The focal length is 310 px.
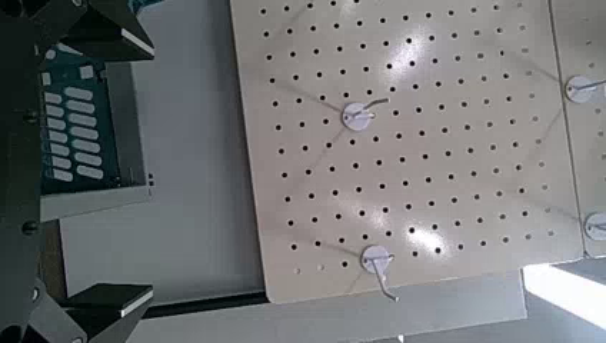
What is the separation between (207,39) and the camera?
1.312 ft

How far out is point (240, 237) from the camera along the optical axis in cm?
39.8

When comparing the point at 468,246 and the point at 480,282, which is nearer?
the point at 468,246

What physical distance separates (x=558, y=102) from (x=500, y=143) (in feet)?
0.297

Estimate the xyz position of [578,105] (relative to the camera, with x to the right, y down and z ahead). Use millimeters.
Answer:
(342, -86, 383)

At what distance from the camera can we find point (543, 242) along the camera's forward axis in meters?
0.379

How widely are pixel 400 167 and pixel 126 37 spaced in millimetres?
322

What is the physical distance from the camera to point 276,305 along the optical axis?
395 millimetres

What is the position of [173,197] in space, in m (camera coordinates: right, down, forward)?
(-0.168, 0.032, 0.397)

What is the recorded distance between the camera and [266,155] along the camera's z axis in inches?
14.64

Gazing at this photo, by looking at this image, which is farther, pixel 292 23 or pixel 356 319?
pixel 356 319

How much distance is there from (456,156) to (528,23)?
0.626 ft

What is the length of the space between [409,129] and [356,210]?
118 millimetres

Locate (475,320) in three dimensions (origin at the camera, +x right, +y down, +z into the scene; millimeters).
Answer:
(225, 194, 403)

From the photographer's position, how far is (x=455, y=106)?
378 mm

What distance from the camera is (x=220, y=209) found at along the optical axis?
15.67 inches

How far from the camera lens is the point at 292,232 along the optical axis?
371 millimetres

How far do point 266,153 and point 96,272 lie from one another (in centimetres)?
27.0

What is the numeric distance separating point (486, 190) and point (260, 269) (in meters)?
0.299

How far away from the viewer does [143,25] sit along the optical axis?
39.6 cm
